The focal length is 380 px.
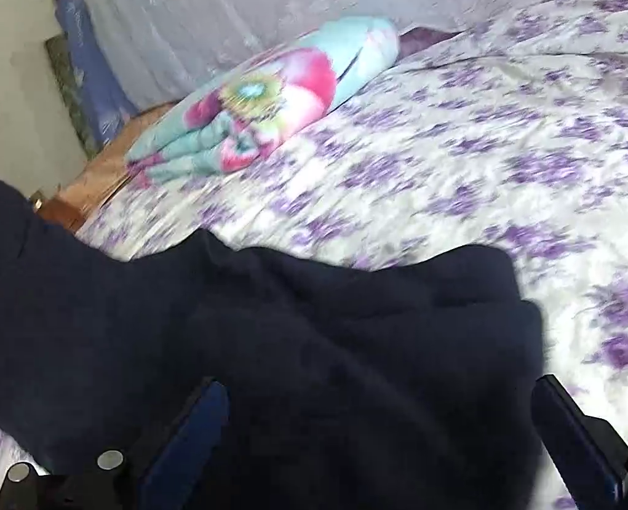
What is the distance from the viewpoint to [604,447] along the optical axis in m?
0.057

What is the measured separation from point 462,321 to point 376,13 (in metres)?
0.716

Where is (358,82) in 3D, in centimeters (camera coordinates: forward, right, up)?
(57.7, 6.5, 28.4)

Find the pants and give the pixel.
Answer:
(280, 346)

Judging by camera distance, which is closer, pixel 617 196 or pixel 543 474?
pixel 543 474

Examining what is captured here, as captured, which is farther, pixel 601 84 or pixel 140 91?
pixel 140 91

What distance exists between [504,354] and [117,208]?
671mm

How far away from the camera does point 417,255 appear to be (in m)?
0.227

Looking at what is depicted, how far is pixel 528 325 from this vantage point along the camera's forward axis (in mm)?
141

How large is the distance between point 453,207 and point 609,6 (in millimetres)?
465

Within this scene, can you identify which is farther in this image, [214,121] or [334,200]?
[214,121]

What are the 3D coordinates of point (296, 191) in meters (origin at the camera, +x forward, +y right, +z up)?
(0.375, -0.018, 0.063)

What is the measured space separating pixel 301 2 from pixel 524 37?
47.6 cm

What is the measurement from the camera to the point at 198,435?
9.1 centimetres

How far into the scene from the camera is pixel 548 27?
40.4cm

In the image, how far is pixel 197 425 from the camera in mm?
92

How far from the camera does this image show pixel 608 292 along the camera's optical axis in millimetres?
141

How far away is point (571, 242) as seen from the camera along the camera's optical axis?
0.177 metres
